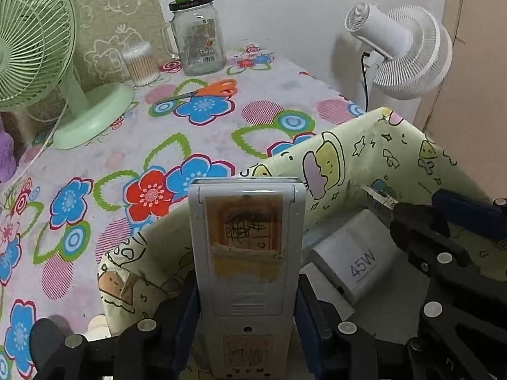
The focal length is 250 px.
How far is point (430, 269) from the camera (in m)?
0.085
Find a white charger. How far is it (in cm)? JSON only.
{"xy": [356, 259], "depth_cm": 15.0}
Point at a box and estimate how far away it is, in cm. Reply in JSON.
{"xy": [330, 169], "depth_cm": 14.1}
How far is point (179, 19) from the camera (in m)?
0.298
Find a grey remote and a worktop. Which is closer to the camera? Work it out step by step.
Grey remote: at (246, 251), depth ≈ 9.7 cm
Worktop: at (87, 157), depth ≈ 30.4 cm
Comparison: 9.7 < 30.4
Closer to the camera: grey remote
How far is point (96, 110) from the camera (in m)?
0.338
